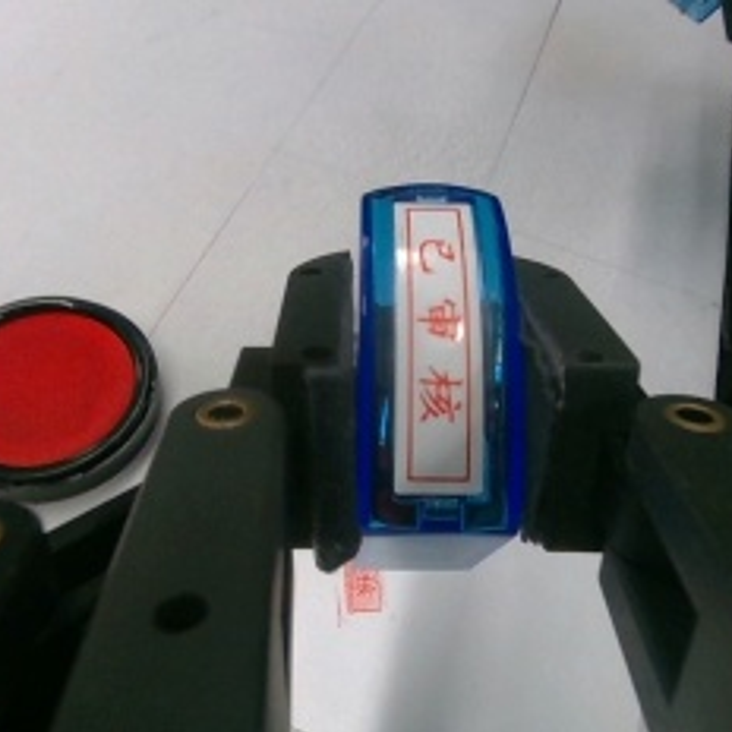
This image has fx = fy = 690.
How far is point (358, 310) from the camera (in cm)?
10.1
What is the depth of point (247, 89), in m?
0.32
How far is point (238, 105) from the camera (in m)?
0.31
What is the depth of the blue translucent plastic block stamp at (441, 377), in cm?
10.3
